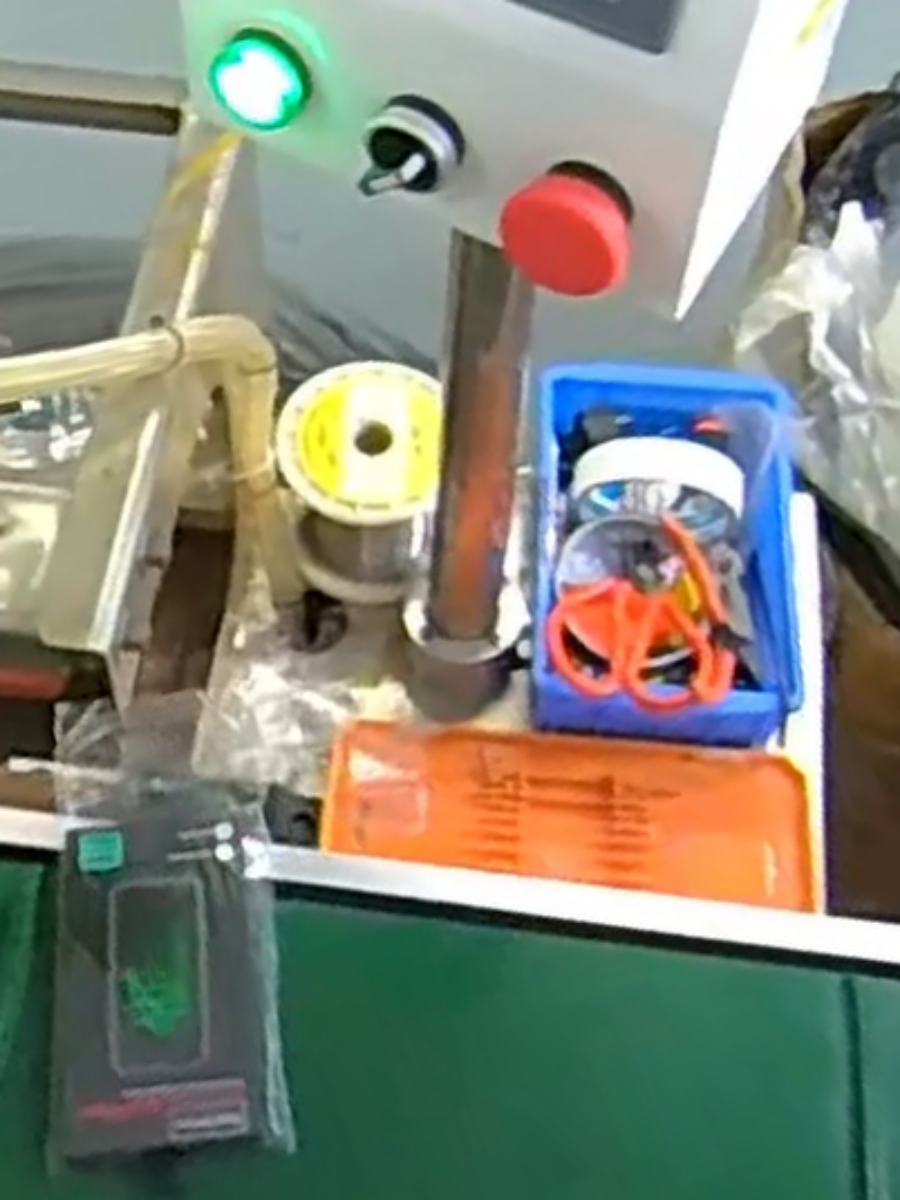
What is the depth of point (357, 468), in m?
0.859
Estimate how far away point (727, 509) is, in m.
0.844
